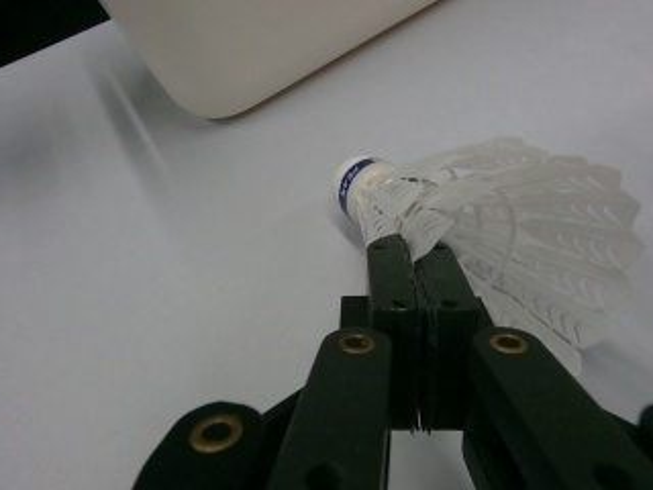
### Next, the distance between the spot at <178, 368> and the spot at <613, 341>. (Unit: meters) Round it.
0.14 m

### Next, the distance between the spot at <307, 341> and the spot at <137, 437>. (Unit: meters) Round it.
0.06 m

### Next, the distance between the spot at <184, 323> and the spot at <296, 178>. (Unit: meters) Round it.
0.08 m

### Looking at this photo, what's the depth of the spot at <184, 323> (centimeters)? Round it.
17 cm

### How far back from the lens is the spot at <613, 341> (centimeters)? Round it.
10 cm

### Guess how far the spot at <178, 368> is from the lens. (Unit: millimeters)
161 mm

